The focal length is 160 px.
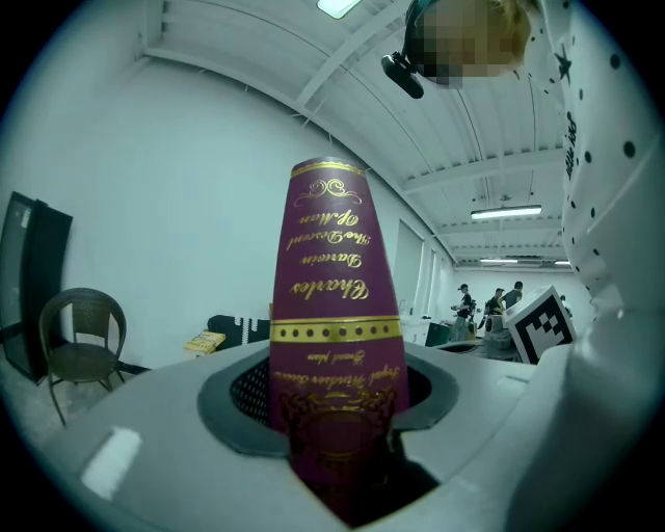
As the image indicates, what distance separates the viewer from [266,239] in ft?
3.957

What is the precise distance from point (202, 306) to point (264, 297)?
476mm

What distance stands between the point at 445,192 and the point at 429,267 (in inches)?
77.39

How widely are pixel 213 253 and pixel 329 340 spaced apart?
1.246 metres

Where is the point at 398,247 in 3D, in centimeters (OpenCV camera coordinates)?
(108.7, -26.8, 247.1)

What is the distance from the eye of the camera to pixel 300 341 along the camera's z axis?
6.5cm

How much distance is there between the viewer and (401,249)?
2544 mm

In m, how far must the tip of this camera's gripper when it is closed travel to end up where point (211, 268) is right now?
1.216

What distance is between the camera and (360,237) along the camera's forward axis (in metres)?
0.082

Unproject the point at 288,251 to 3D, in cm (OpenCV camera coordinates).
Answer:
(-2.4, -0.7, 8.3)

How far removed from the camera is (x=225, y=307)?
101.5cm

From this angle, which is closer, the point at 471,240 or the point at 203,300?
the point at 203,300

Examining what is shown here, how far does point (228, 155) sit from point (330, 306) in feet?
4.962

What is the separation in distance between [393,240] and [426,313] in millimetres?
2441

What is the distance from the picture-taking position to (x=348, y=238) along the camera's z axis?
8.0cm

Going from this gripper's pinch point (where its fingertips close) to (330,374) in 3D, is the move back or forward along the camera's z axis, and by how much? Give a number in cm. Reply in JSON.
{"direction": "back", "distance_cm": 5.2}

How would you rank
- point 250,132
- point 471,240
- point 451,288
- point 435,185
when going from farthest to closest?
point 451,288 > point 471,240 > point 435,185 > point 250,132

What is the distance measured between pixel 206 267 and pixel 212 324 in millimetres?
405

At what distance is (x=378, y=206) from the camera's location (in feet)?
6.806

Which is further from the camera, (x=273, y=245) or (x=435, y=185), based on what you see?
(x=435, y=185)

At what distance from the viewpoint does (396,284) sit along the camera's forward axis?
2470 millimetres

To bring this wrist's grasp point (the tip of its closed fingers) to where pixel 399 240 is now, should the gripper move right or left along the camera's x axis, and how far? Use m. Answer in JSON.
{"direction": "right", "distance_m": 1.112}

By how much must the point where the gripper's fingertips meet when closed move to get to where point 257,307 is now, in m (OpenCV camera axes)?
(-0.611, 0.291, 1.049)

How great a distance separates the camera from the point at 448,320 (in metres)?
4.199

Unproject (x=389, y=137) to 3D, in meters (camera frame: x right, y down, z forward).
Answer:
(0.670, -1.504, 1.506)

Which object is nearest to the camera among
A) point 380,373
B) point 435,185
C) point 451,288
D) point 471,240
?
point 380,373
